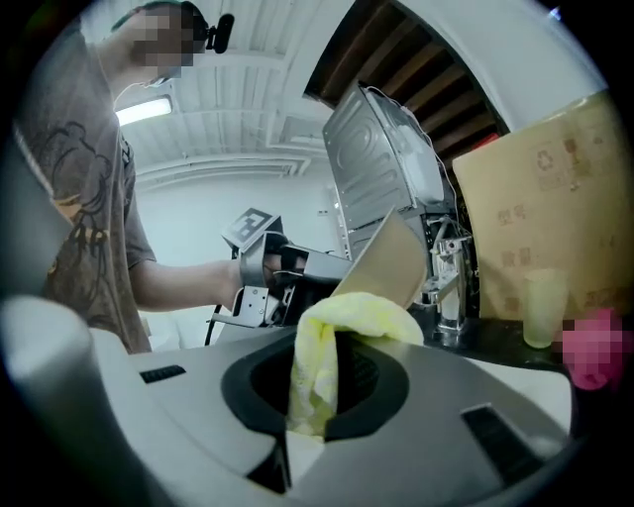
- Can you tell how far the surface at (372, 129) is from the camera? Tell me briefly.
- 23.3 inches or so.
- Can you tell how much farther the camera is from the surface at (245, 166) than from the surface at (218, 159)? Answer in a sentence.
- It's 13.7 inches deeper.
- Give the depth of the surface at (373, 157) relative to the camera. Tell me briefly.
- 25.2 inches.
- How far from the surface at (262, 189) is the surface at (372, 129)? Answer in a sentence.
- That's roughly 78.9 inches.
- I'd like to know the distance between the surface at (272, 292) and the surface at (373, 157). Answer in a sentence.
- I'd say 30.3 inches.
